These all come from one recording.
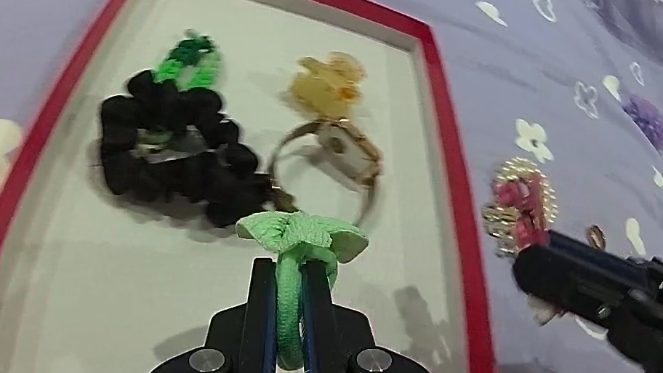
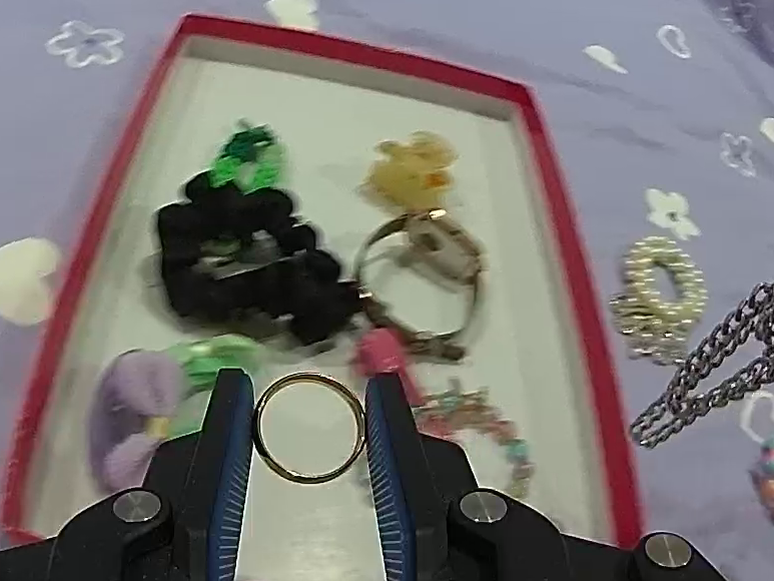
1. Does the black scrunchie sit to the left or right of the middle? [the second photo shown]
left
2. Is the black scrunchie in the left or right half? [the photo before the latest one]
left
